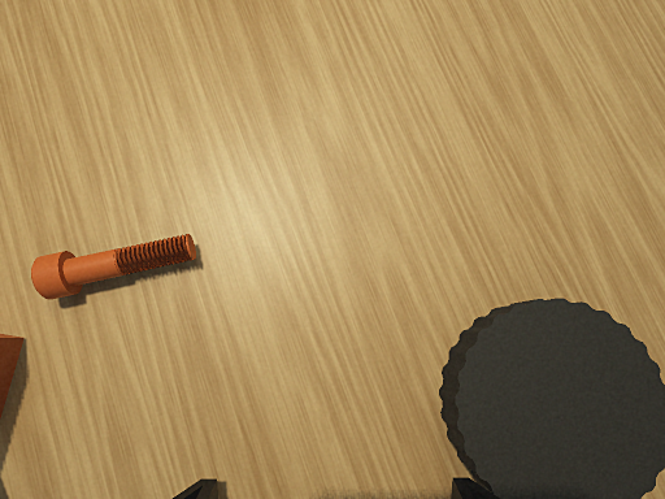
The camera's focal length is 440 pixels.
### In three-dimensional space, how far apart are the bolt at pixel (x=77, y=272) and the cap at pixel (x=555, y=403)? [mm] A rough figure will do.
130

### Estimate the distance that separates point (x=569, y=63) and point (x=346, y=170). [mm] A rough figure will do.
85

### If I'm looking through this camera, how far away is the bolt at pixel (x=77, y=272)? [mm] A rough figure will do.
120

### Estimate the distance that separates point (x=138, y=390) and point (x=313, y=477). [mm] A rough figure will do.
54

